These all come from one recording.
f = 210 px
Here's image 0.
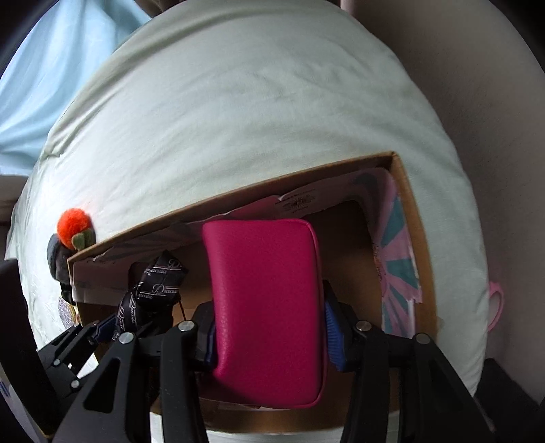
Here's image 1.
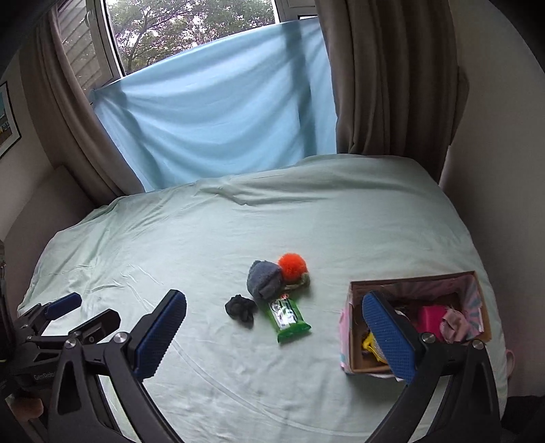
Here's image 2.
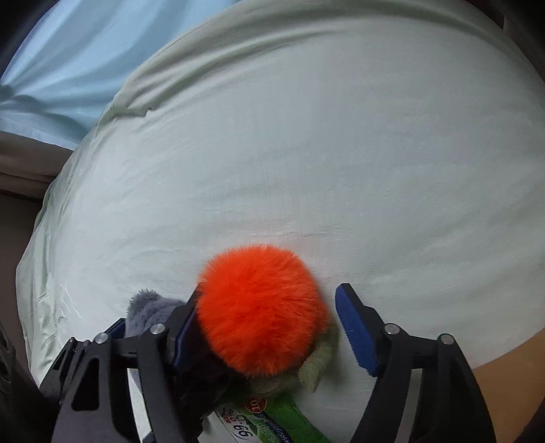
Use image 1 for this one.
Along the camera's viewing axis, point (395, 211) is 56.5 centimeters out.
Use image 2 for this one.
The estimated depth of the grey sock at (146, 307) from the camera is 10.3 centimeters.
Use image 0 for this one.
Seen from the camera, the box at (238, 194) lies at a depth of 10.4 centimeters.
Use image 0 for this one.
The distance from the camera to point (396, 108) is 16.3 centimeters.
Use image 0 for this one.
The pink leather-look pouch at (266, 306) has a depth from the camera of 9.0 centimeters.
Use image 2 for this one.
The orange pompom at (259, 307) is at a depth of 8.5 centimeters.
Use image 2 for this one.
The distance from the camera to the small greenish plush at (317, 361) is 8.7 centimeters.
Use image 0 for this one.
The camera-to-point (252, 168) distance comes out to 19.8 centimeters.
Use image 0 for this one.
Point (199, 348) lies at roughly 7.2 centimeters from the camera.
